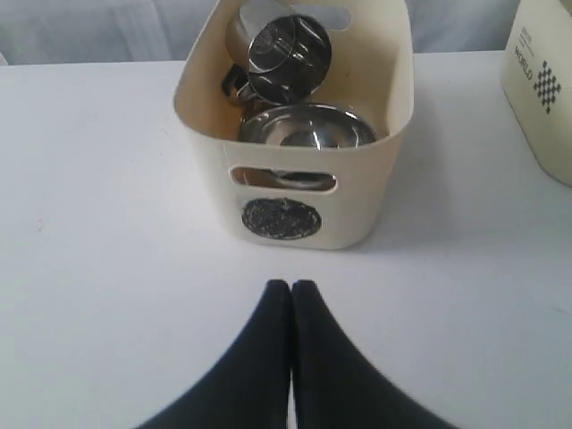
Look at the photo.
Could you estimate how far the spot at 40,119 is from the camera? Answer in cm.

Around 55.3 centimetres.

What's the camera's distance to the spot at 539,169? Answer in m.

Around 0.468 metres.

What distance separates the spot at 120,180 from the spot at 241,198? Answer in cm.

Around 19.5 centimetres.

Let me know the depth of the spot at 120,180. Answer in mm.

Around 480 millimetres.

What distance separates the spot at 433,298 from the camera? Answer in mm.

Around 373 millimetres.

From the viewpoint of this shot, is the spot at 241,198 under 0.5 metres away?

Yes.

